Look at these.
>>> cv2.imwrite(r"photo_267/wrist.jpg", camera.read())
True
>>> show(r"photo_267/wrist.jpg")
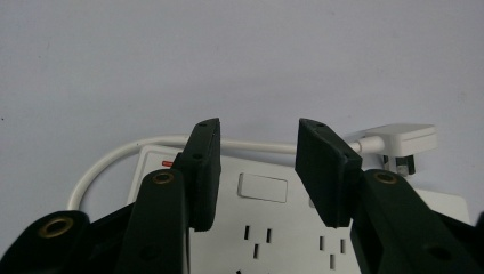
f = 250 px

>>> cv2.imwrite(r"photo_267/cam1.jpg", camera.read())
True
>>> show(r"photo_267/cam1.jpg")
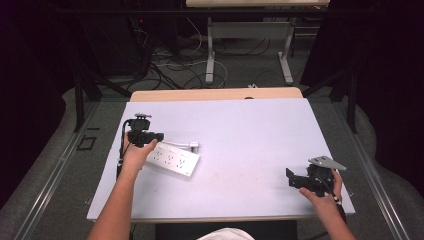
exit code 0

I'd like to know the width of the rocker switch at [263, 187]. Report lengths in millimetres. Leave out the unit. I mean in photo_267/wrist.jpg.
14
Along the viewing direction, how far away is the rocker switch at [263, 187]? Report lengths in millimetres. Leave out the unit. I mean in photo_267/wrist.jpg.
149
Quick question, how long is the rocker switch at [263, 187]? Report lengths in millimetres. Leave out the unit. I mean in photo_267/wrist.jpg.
30
